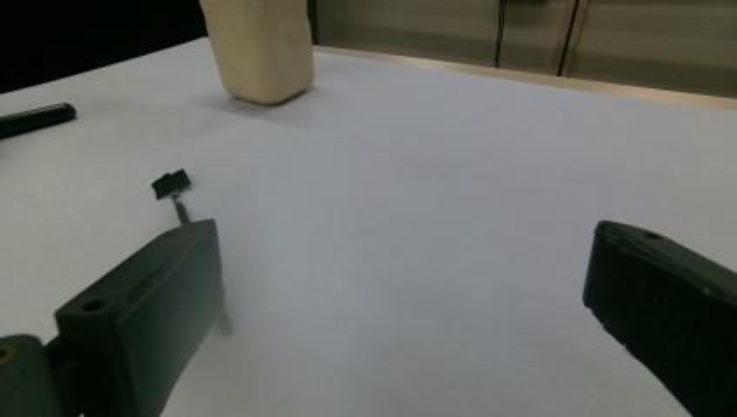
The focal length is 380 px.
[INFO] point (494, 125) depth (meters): 0.328
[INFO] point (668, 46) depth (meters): 1.168
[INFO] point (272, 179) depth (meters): 0.276
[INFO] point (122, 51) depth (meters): 0.780
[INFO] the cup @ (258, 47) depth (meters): 0.348
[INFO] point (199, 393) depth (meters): 0.150
